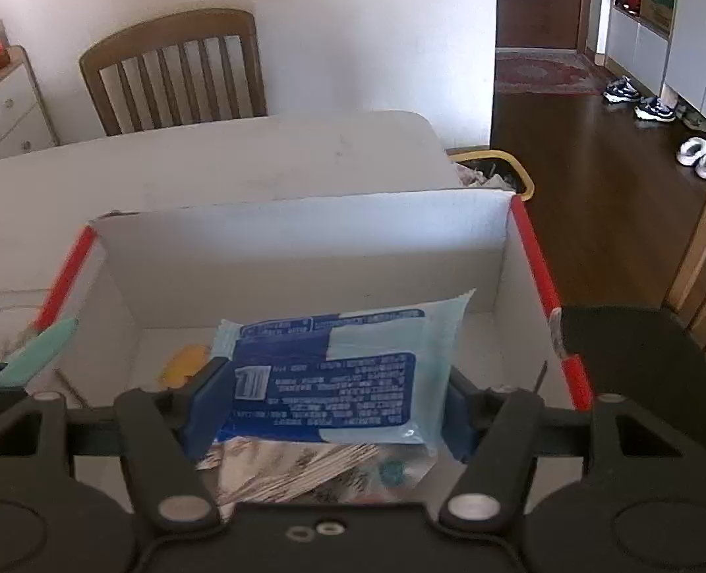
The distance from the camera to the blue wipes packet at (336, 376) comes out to thirteen centimetres.
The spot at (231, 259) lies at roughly thirty-one centimetres from the camera.
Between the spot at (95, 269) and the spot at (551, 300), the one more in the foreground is the spot at (551, 300).
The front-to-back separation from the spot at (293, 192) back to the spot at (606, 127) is one hundred fifty-five centimetres.
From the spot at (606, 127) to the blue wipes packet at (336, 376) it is two hundred thirty-nine centimetres.
